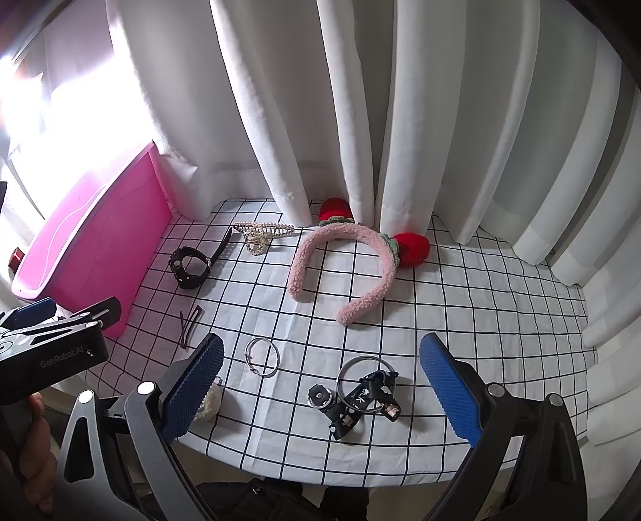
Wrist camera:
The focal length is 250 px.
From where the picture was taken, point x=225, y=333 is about 12 inches away.
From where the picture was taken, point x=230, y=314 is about 13 inches away.
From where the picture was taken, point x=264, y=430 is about 9 inches away.
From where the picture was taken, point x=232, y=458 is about 8 inches away.
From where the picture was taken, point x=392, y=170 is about 11 inches away.
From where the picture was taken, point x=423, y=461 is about 8 inches away.
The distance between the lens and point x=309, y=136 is 14 inches.
